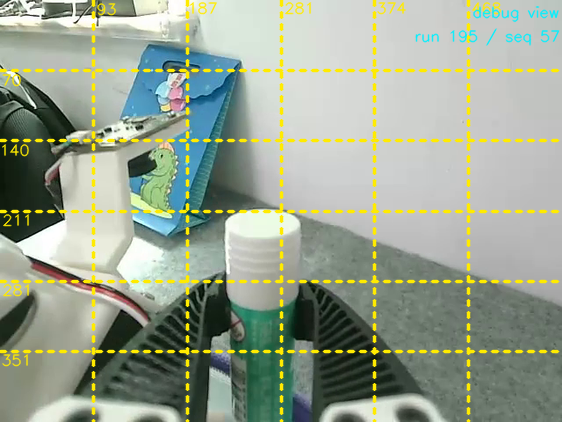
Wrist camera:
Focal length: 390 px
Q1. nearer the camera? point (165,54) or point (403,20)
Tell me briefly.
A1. Going with point (403,20).

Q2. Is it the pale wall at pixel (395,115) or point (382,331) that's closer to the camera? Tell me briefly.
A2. Point (382,331).

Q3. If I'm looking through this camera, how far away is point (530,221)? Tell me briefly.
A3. Approximately 42.0 cm.

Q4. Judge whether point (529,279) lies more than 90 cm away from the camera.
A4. nope

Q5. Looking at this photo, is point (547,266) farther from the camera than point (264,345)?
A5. yep

